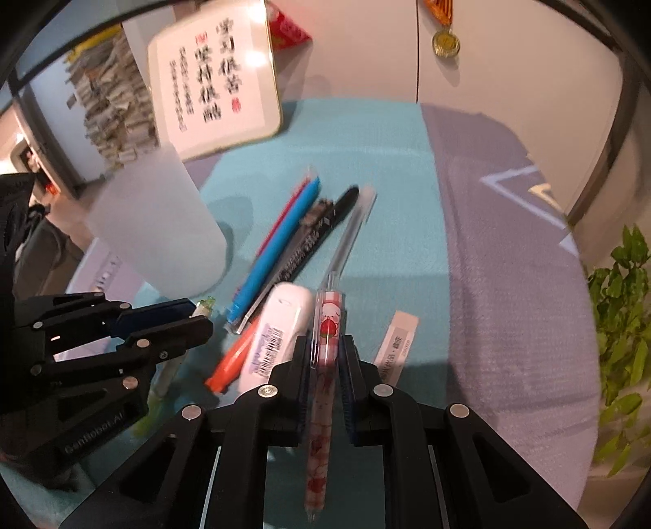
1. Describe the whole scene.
A wide-angle view looks down on a table covered with a teal and purple cloth, with pens, an eraser and a frosted white cup on it. Black gripper jaws reach in from the bottom and hold a patterned pen, while another black gripper is at the left. A sign with Chinese writing stands at the back, and a green plant is off to the right.
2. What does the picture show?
A black gripper holds a patterned pen over a table with a blue and purple cloth, where more pens and stationery lie.
3. distance from camera to the pink patterned pen at pixel x=323, y=390? Round it. Use a full sentence.
The pink patterned pen at pixel x=323, y=390 appears at a camera distance of 11 centimetres.
4. Ranking the point at x=193, y=202 and the point at x=472, y=265 by distance from the camera, which comes out farther? Use a full sentence.
Of the point at x=193, y=202 and the point at x=472, y=265, the one farther from the camera is the point at x=472, y=265.
5. i need the depth for the point at x=361, y=441
Round it. Use a full sentence.
The point at x=361, y=441 lies at roughly 7 centimetres from the camera.
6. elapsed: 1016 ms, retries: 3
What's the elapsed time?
1016 ms
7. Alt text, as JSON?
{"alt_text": "Black robot gripper holding a pen with a clear cap above a cloth-covered table with other pens and an eraser"}
8. Estimate how far from the lens the point at x=222, y=387 is. Round it. Use a full sentence.
The distance from the camera to the point at x=222, y=387 is 13 centimetres.
